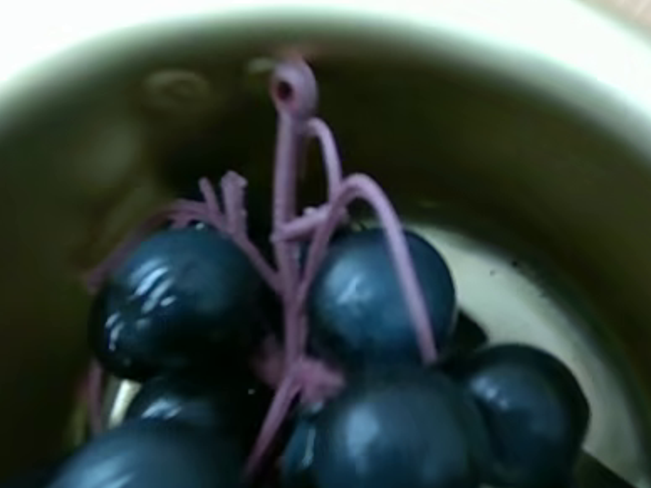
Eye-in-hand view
Point (381, 465) lies at roughly 7.4 centimeters from the camera.
The dark grapes at (376, 435) sits 7.5 centimeters from the camera.
Comparing point (435, 297) and point (526, 277), the smaller distance from the camera belongs to point (435, 297).
The estimated distance from the dark grapes at (376, 435) to point (514, 275) is 6.9 centimeters.
The estimated depth of point (648, 83) from the camera is 6.9 centimeters.
Point (487, 245) sits 13.4 centimeters from the camera.
